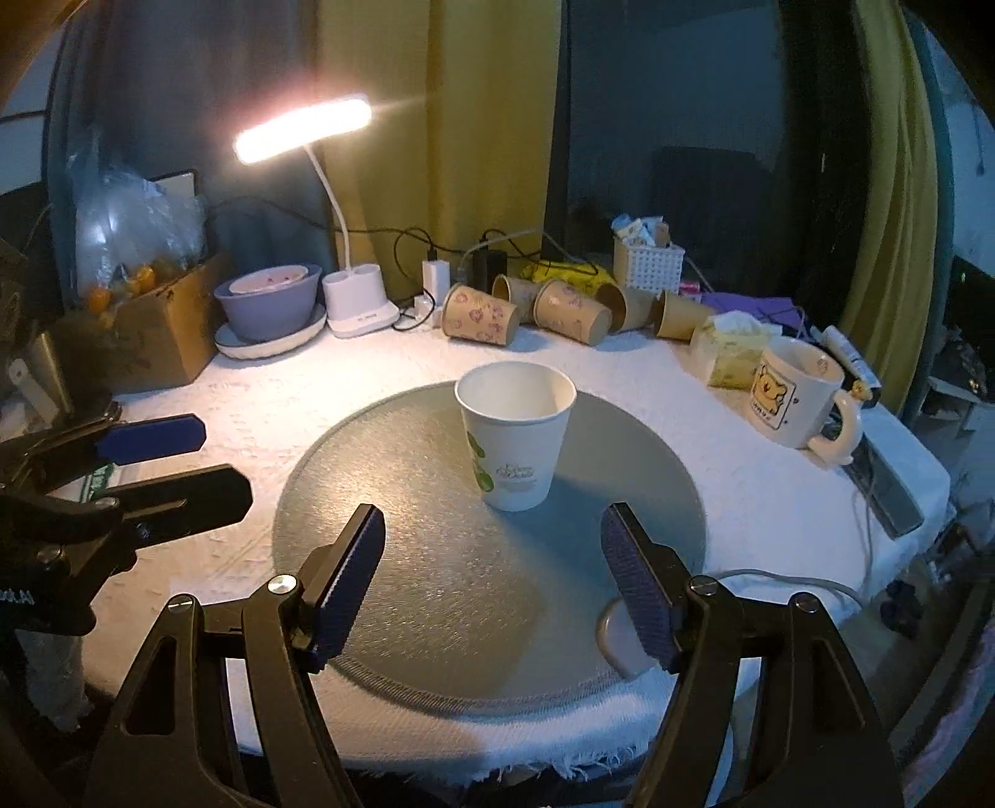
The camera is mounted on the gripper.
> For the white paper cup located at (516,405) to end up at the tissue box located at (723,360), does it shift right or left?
right
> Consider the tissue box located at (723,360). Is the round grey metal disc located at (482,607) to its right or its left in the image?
left
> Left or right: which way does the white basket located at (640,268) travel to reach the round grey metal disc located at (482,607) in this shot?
left
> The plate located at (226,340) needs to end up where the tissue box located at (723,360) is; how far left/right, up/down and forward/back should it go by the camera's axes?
right: 63.5 cm / down: 4.2 cm / back: 7.0 cm
